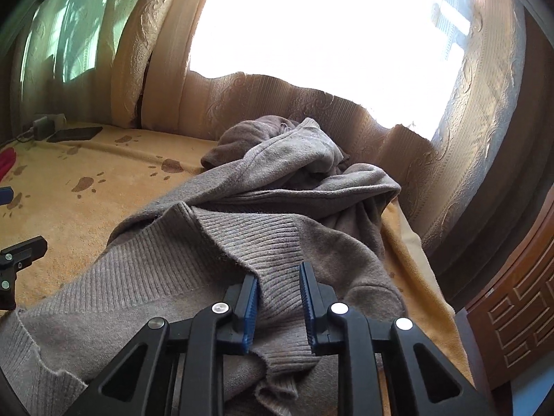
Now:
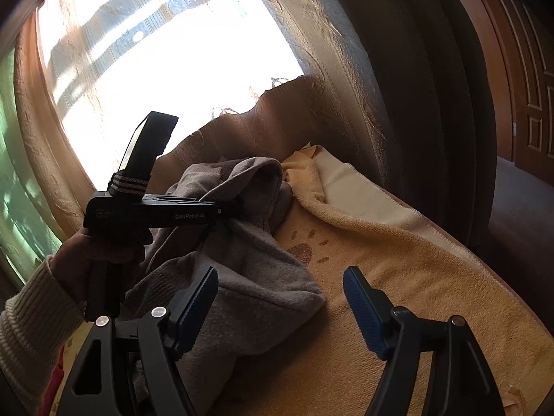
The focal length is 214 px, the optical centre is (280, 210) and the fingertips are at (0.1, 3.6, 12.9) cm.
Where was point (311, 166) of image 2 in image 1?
[397, 215]
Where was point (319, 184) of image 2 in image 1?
[400, 235]
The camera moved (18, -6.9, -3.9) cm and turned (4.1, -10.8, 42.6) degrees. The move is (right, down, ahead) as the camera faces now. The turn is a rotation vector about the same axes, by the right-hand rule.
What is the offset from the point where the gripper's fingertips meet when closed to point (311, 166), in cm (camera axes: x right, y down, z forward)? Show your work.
In image 1: (397, 215)
Lens distortion: too large to triangulate
Estimated depth ≈ 35.4 cm
Right of the camera ≈ 5.3 cm
Down from the camera ≈ -7.6 cm
From the fingertips = (right, down, depth) - fingertips = (5.3, -7.6, 35.4) - (0.1, 3.6, 12.9) = (5.2, -11.2, 22.5) cm
Would closing now pinch that exact spot? no
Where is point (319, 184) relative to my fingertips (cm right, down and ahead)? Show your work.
In image 1: (400, 235)
Lens distortion: too large to triangulate
Estimated depth ≈ 31.0 cm
Right of the camera ≈ 5.8 cm
Down from the camera ≈ -3.9 cm
From the fingertips = (right, down, depth) - fingertips = (5.8, -3.9, 31.0) - (0.1, 3.6, 12.9) = (5.7, -7.5, 18.1) cm
Would closing now pinch that exact spot? no
